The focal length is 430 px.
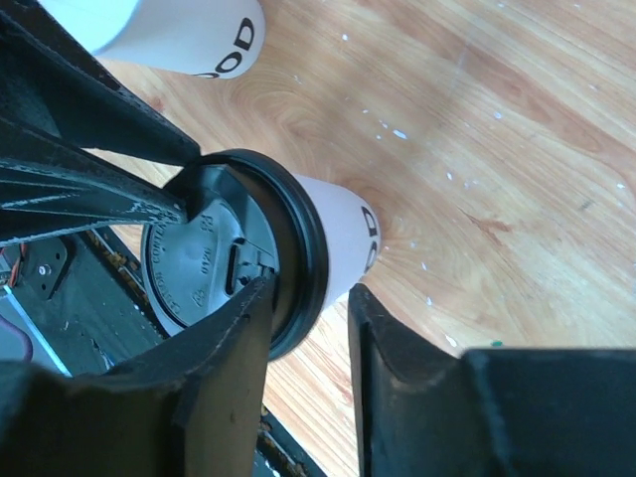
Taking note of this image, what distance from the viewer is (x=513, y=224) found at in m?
0.229

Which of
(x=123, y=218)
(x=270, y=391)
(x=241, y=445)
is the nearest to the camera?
(x=241, y=445)

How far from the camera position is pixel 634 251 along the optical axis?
0.674 feet

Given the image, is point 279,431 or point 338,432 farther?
point 279,431

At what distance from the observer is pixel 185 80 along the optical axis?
1.050 feet

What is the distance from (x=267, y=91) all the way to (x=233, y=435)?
23.8 centimetres

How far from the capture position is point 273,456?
326 millimetres

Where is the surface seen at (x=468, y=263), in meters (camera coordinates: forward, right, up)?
(0.242, 0.086, -0.014)

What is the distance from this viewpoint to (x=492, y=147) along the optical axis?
22.9 cm

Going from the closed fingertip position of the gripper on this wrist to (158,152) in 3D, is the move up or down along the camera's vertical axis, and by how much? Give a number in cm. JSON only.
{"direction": "up", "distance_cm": 5.3}

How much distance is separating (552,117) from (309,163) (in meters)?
0.142

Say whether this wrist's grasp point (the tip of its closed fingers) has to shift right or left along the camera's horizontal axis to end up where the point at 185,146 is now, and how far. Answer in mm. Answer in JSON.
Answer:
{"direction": "left", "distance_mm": 52}

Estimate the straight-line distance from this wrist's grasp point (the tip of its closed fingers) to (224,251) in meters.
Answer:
0.039

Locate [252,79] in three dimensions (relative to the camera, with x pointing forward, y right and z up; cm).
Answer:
(29.3, -4.5, 10.9)

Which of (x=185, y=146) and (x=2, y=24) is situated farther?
(x=185, y=146)

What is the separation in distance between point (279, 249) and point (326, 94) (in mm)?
153

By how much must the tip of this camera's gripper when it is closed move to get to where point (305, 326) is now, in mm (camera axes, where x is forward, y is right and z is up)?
(9, -1, -15)

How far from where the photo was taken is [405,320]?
0.858ft

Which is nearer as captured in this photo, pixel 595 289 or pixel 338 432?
pixel 595 289

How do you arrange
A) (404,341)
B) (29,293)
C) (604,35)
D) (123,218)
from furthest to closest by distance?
(29,293) > (604,35) > (123,218) > (404,341)

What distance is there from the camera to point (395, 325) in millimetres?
99

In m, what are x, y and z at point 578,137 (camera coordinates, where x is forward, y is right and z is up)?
(0.211, 0.132, 0.051)

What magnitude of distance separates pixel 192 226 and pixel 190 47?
0.121m

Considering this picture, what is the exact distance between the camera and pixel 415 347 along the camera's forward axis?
86mm

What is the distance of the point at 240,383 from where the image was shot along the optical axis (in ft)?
0.359

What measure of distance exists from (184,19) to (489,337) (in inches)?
9.33

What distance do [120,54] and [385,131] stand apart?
0.484 feet
